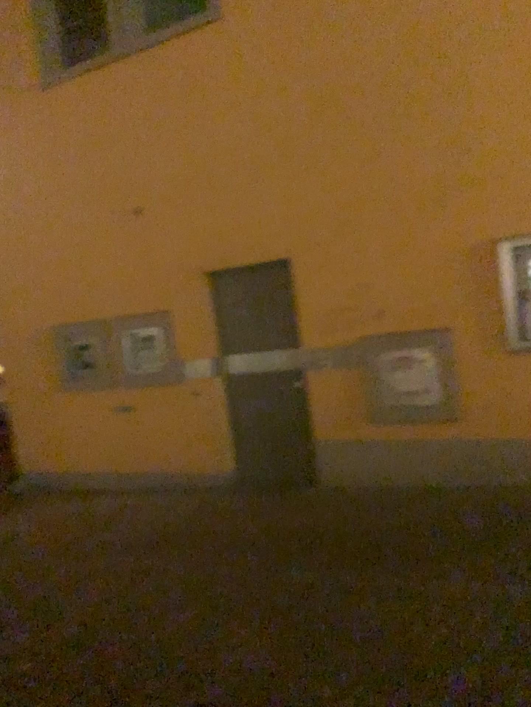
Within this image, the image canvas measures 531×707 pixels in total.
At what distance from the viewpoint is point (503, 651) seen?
8.37 feet

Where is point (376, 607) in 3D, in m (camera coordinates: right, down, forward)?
(0.57, 1.33, 3.04)

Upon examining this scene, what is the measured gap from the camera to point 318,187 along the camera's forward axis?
4.88 metres

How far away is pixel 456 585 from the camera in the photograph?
10.4 feet

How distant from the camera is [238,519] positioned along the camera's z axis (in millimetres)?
4742

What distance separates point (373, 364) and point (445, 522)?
53.6 inches

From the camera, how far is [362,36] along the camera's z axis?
15.0 ft

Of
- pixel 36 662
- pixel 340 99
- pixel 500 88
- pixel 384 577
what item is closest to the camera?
pixel 36 662

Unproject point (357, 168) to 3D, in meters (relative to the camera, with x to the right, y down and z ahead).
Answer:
(0.73, -1.39, 4.70)

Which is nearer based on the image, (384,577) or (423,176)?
(384,577)

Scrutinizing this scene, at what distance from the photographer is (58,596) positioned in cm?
377

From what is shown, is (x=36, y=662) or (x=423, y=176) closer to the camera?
(x=36, y=662)

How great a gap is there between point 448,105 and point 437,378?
2.02 m

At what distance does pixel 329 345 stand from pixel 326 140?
1.65 m

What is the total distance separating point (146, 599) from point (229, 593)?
507 millimetres

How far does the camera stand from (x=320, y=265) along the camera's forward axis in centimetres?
495

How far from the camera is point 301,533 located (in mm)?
4223

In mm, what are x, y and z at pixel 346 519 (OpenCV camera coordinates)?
(592, 1263, 4348)

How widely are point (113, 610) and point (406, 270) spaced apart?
311 centimetres

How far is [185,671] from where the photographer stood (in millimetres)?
2719

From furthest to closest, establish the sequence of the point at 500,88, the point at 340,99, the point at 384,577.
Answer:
the point at 340,99
the point at 500,88
the point at 384,577

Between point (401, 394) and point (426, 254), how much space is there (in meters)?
1.11

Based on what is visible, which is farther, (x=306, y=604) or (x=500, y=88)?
(x=500, y=88)
